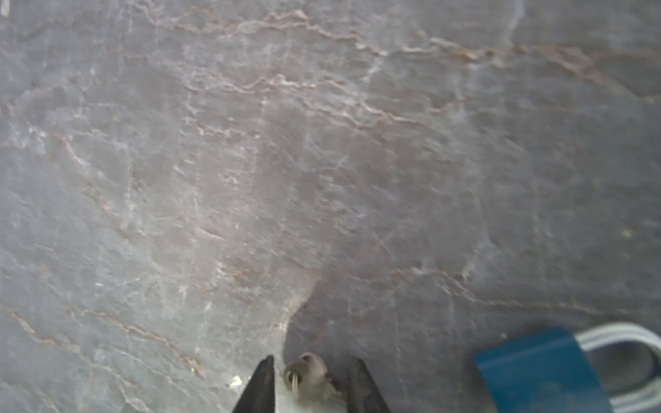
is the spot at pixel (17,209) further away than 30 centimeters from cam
nope
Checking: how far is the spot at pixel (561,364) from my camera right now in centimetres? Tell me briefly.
It's roughly 7.8 centimeters from the lens.
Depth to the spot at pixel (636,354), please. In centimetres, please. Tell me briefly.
Around 8.3 centimeters.
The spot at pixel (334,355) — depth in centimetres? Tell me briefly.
It's roughly 10.1 centimeters from the lens.
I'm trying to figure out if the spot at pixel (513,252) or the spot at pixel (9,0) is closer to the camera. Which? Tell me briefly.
The spot at pixel (513,252) is nearer the lens.
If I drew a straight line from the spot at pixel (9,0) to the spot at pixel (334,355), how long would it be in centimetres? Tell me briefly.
It's about 19.8 centimeters.
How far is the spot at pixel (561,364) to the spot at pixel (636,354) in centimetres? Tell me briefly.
2.3 centimeters
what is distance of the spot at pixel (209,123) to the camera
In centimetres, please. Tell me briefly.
Close to 10.5 centimeters.
